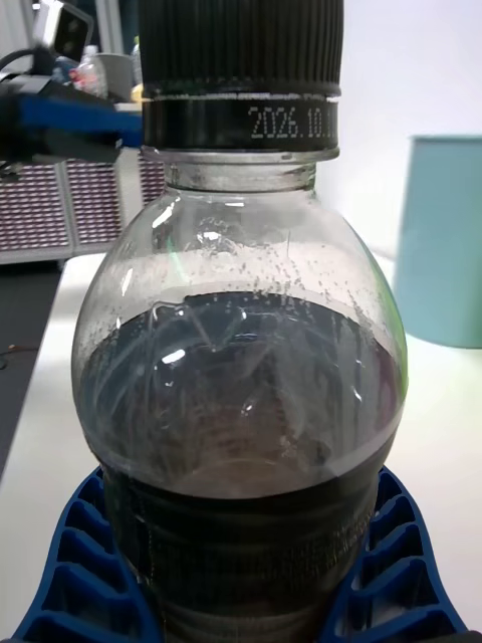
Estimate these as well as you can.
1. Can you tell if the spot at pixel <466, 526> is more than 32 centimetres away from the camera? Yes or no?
No.
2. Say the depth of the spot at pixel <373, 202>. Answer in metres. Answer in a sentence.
Along the camera's viewing axis, the spot at pixel <373, 202> is 0.762 metres out.
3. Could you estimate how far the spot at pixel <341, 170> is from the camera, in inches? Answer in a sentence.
Relative to the camera, the spot at pixel <341, 170> sits at a depth of 33.4 inches.
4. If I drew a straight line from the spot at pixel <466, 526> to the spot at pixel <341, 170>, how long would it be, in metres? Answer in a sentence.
Measured in 3D, the distance from the spot at pixel <466, 526> to the spot at pixel <341, 170> is 0.761 metres.
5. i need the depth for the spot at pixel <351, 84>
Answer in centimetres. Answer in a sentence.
The spot at pixel <351, 84> appears at a camera distance of 76.5 centimetres.
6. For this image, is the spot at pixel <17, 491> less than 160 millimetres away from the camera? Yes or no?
No.
